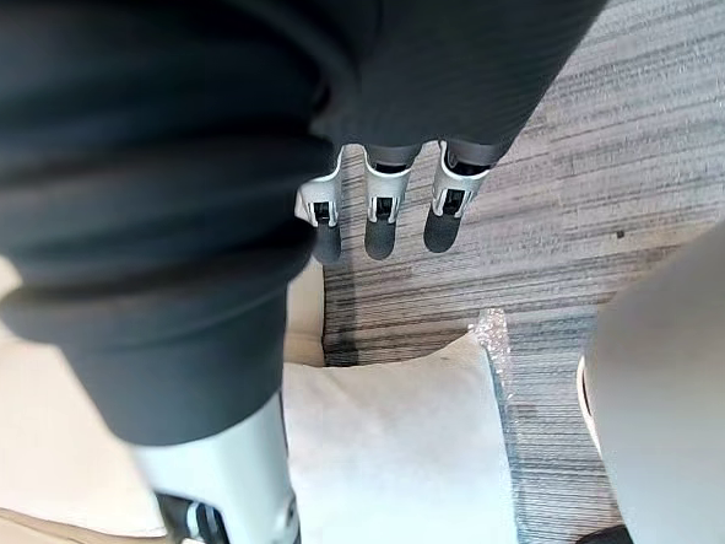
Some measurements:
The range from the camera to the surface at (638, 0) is 54.4 centimetres.
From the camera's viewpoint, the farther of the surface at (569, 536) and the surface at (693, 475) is the surface at (569, 536).
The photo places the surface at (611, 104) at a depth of 54.0 centimetres.
